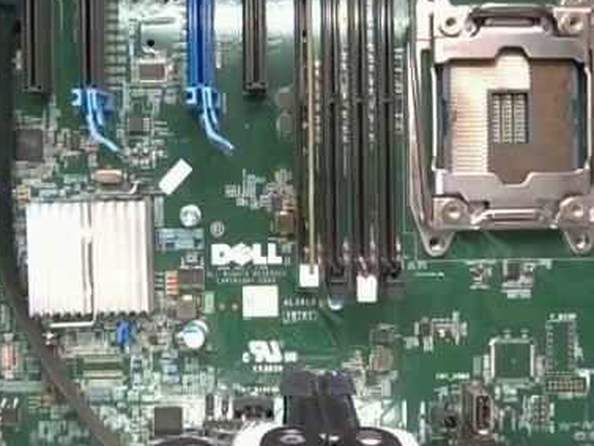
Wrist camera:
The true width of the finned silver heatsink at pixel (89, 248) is 4.5 centimetres.
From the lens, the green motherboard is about 23.8 centimetres away.
